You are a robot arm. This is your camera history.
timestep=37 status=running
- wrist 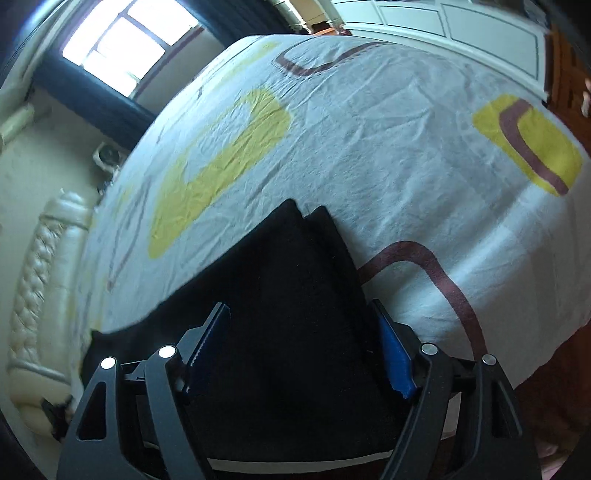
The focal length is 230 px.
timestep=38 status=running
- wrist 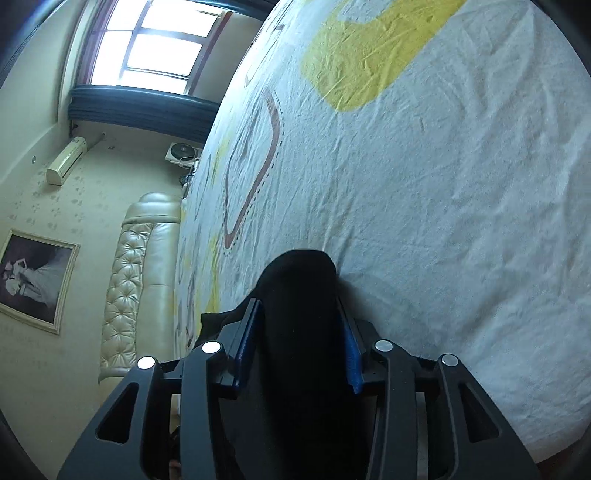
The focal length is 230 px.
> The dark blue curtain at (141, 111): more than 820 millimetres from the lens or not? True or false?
True.
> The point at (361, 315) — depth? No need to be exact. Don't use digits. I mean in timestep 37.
One hundred two millimetres.
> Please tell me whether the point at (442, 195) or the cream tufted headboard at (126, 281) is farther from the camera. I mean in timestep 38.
The cream tufted headboard at (126, 281).
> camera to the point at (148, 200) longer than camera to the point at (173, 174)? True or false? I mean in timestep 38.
False.
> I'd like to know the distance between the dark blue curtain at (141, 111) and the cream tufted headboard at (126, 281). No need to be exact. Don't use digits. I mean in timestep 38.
Two thousand two hundred fifty-six millimetres.
